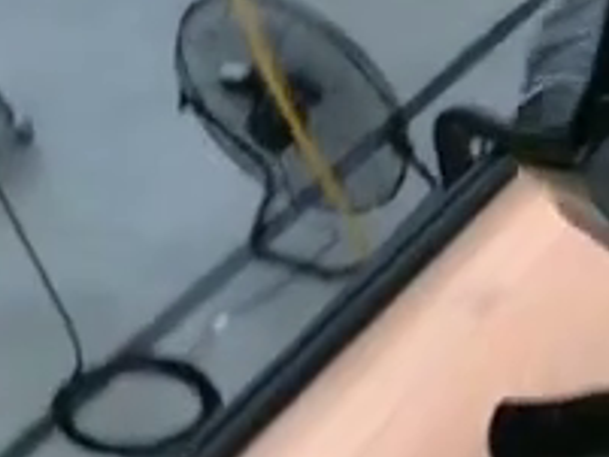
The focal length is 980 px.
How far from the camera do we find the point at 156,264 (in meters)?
2.366

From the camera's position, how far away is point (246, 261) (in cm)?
227.8

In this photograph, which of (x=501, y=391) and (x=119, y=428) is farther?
(x=119, y=428)

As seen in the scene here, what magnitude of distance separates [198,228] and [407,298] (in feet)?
6.031

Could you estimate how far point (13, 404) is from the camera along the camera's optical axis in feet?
6.840

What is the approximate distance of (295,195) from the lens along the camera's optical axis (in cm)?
223.6

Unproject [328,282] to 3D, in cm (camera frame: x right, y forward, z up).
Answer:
(5.3, 212.4, -12.0)

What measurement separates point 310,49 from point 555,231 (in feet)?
4.163

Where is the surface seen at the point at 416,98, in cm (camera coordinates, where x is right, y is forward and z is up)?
(30.9, 274.1, 35.5)

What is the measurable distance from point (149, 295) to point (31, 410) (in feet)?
1.273

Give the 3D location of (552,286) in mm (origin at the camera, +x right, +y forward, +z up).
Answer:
(157, 620, -37)

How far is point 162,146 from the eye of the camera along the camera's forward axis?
2864 millimetres

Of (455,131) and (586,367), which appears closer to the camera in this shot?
(586,367)

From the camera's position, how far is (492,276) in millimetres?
643

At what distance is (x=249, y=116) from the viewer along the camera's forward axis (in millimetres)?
2088

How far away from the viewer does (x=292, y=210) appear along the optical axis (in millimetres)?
2376

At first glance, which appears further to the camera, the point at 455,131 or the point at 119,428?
the point at 119,428

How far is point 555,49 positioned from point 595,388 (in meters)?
0.255

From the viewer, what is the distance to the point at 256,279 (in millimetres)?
2210

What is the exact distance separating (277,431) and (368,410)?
0.183 ft

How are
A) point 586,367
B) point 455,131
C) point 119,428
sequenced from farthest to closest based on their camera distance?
point 119,428, point 455,131, point 586,367

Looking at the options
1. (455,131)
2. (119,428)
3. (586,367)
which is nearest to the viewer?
(586,367)

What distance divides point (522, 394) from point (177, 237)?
1942 millimetres
